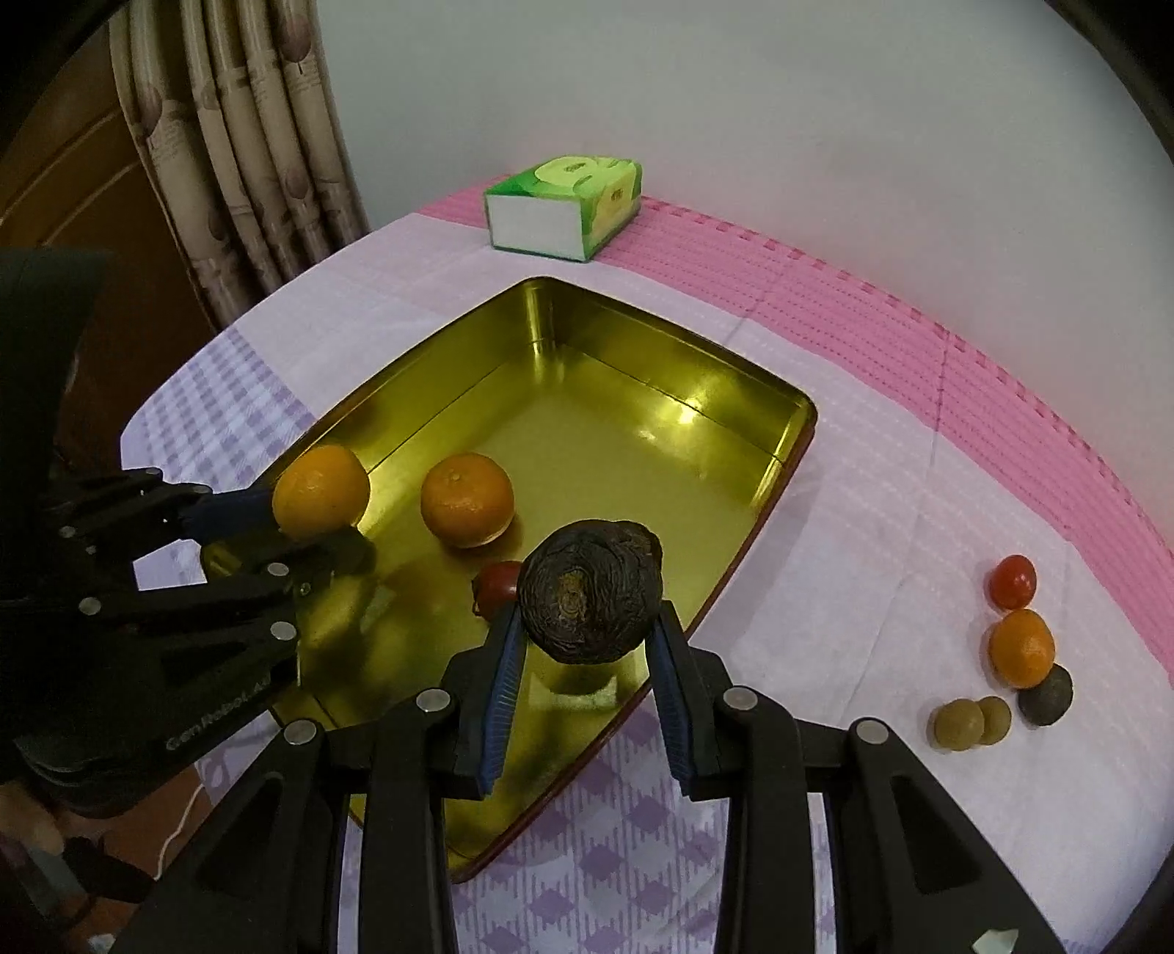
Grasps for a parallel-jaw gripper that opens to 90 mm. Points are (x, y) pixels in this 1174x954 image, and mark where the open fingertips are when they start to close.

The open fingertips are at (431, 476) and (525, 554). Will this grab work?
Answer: Yes

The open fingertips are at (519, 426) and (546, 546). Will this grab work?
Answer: No

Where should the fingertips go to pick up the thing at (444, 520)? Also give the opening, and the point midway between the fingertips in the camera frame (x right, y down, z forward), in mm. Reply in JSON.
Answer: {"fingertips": [[455, 597], [488, 448]], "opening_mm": 78, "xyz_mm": [-51, 8, 200]}

